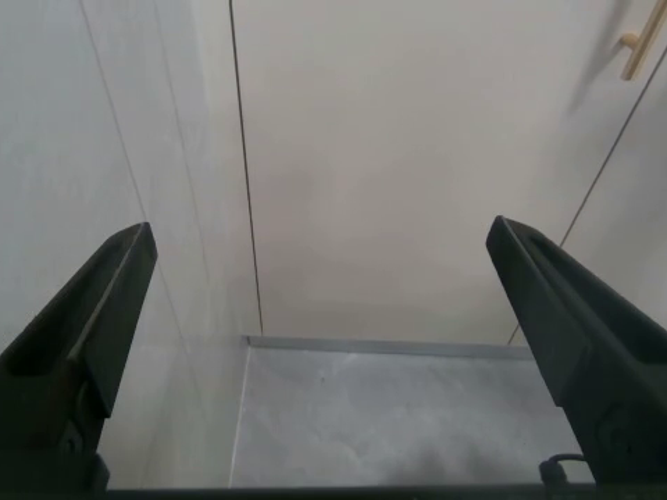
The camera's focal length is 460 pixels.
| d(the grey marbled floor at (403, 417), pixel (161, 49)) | 675 mm. |
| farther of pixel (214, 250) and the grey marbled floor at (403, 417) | The grey marbled floor at (403, 417). |
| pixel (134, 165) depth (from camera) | 262 mm. |
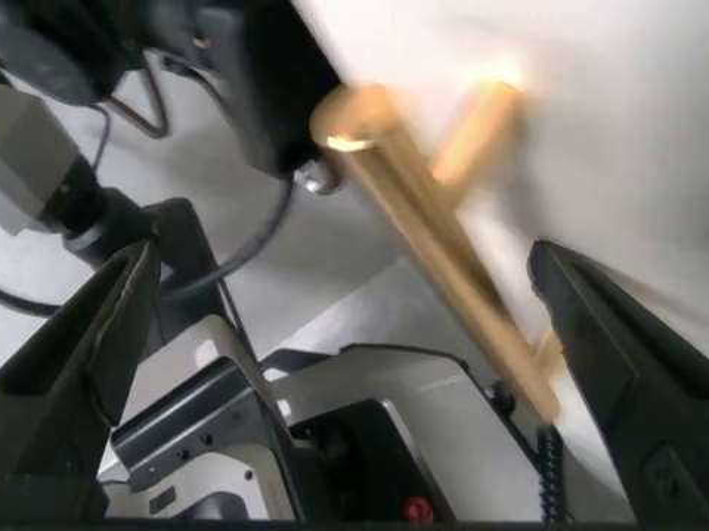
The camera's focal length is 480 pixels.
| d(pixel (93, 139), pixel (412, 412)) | 508 mm. |
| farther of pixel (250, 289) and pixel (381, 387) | Pixel (250, 289). |
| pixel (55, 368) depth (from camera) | 79 mm. |
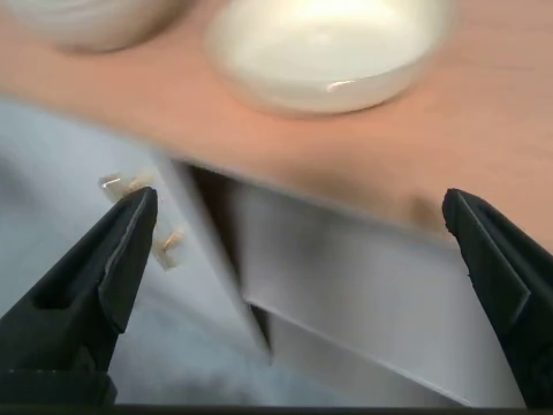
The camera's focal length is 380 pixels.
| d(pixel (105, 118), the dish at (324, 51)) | 149 mm. |
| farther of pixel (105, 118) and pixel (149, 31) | Pixel (149, 31). |
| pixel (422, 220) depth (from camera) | 165 mm. |
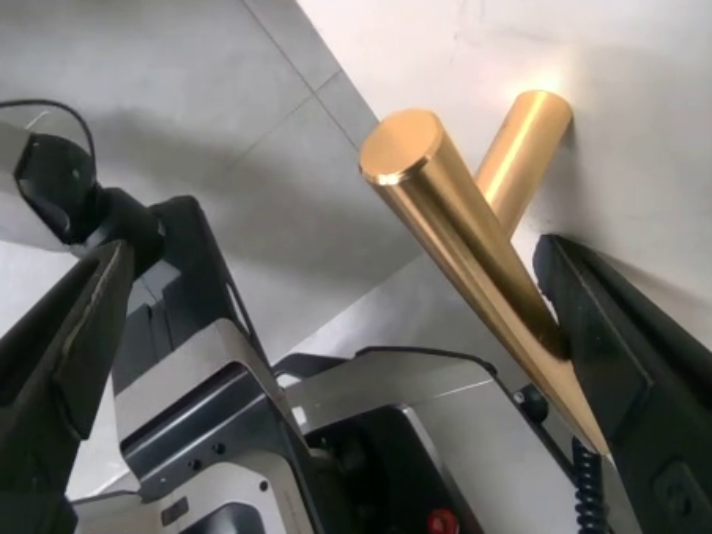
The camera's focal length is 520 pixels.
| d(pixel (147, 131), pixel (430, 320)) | 546 mm. |
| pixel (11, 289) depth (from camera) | 666 mm. |
